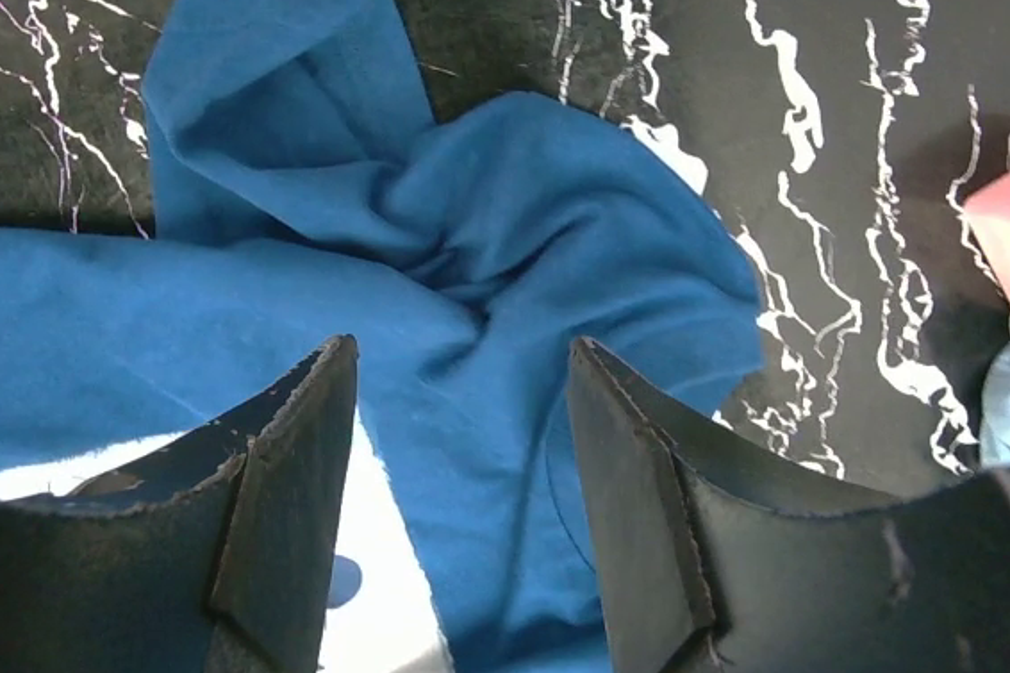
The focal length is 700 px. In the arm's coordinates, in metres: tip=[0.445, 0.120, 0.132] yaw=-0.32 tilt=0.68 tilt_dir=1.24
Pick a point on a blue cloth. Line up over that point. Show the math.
Blue cloth: pixel (505, 232)
Where the gripper would land: (459, 264)
Error right in the image ≈ 0.015 m
Error up in the image ≈ 0.011 m
Image right, in the arm's axes = (cos(yaw), sin(yaw)) = (cos(-0.32), sin(-0.32)) = (0.949, -0.315)
Image up, in the arm's axes = (-sin(yaw), cos(yaw)) = (0.315, 0.949)
Move = error right × image right + error up × image up = 0.015 × (0.949, -0.315) + 0.011 × (0.315, 0.949) = (0.018, 0.006) m
Goal = tip + move = (0.445, 0.120) + (0.018, 0.006) = (0.463, 0.126) m
Length of the move = √(0.018² + 0.006²) = 0.019 m
Already lined up (within 0.02 m)? 0.019 < 0.02, so yes
